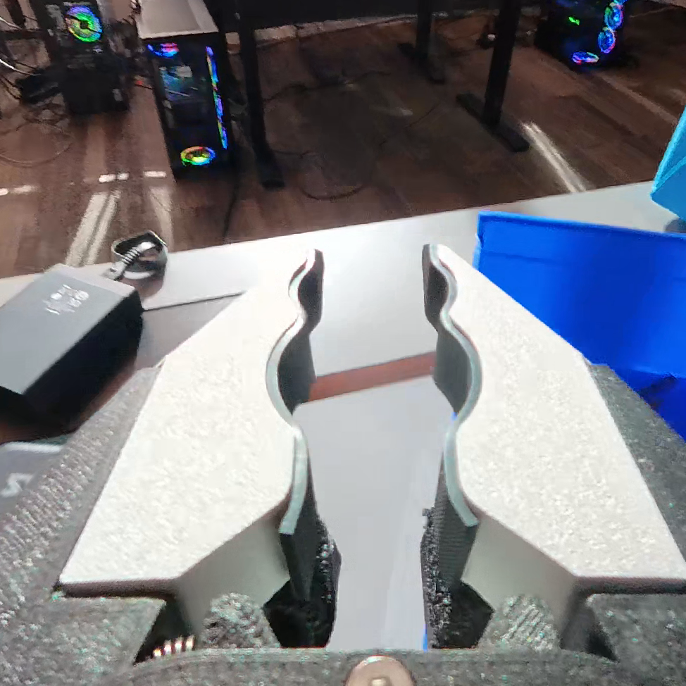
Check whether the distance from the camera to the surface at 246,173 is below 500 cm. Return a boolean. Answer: True
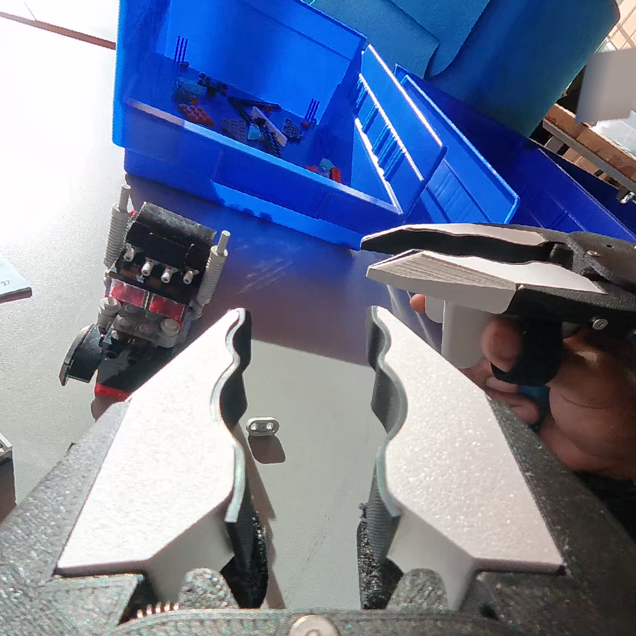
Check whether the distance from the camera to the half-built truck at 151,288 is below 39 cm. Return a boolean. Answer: True
